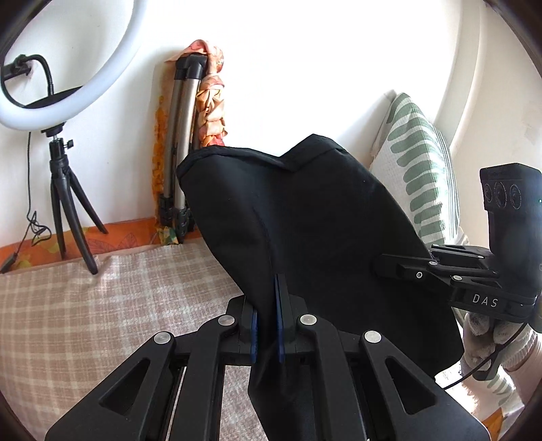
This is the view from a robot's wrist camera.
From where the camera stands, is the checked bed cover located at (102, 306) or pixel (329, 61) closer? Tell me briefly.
Pretty sure it's the checked bed cover located at (102, 306).

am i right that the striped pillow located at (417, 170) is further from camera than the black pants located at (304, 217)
yes

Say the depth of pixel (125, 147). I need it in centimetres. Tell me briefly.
26.6 centimetres from the camera.

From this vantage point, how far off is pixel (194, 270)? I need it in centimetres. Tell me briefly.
That's 30.7 centimetres.

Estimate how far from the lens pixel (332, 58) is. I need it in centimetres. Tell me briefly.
Looks like 32.2 centimetres.

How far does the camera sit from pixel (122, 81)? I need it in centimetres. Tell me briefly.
Approximately 19.3 centimetres.

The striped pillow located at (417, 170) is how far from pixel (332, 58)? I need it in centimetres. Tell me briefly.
Around 37.8 centimetres, point to point.

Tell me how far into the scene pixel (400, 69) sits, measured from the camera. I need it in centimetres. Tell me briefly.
Maybe 40.7 centimetres.

